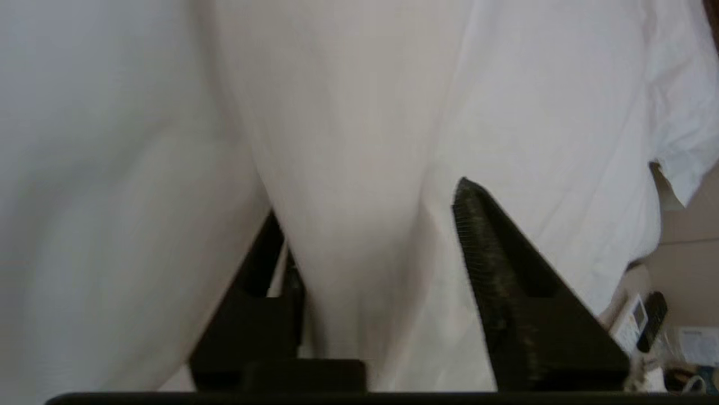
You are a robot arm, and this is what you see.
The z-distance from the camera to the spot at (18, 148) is 10.9 cm.
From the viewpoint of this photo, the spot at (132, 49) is 12.5 cm away.
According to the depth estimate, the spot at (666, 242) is 80.4 cm from the camera.
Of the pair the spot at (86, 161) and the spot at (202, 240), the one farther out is the spot at (202, 240).
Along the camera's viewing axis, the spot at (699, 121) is 50.0 cm out.
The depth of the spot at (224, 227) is 14.3 cm.
